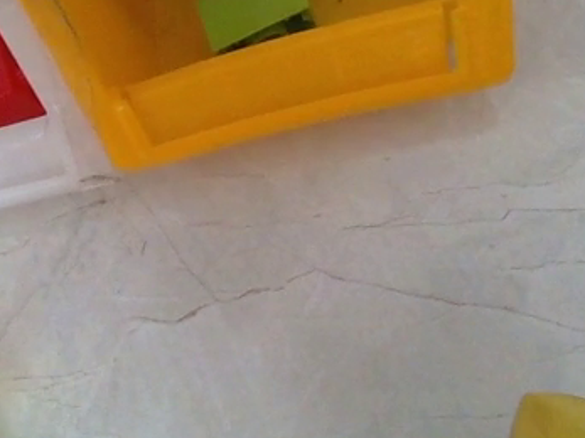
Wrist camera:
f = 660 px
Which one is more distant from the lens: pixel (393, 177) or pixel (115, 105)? pixel (393, 177)
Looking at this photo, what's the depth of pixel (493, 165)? approx. 8.4 inches
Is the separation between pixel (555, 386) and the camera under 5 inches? no
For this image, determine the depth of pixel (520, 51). approx. 8.5 inches
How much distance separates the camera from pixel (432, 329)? approx. 8.4 inches
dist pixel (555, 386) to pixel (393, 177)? approx. 3.0 inches
